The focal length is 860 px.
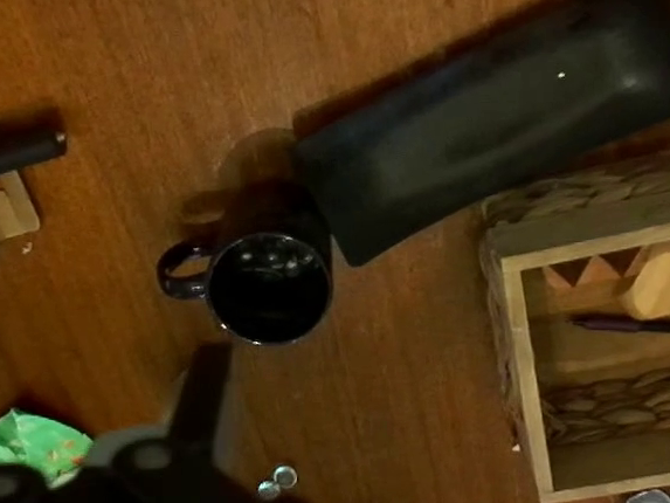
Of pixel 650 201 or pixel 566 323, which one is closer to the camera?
pixel 650 201

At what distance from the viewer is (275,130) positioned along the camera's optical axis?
0.601 metres

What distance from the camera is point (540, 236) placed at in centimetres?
51.9

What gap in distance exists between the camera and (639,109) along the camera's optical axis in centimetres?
55.9

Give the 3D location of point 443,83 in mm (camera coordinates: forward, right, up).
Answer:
(569, 70, 109)

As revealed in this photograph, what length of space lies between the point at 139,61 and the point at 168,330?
0.687 ft

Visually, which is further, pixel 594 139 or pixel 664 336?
pixel 664 336

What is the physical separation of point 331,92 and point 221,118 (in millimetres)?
78

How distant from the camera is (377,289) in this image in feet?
2.136

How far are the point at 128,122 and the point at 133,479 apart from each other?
518mm

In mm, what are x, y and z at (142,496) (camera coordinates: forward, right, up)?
(105, -24, -31)

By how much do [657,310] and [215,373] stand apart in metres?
0.530

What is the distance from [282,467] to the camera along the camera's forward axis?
2.364ft

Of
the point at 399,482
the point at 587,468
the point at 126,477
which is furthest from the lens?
the point at 399,482

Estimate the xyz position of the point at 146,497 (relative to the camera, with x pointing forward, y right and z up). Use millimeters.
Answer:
(105, -24, -31)

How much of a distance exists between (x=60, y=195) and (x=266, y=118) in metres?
0.163

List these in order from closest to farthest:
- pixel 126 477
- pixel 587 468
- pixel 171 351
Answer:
pixel 126 477
pixel 587 468
pixel 171 351

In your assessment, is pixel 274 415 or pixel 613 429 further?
pixel 274 415

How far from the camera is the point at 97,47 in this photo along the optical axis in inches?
22.72

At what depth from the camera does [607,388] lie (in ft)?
2.140

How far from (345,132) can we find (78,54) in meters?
0.188

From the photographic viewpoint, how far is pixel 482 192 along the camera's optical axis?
58.9 cm

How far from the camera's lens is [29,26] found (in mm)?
571
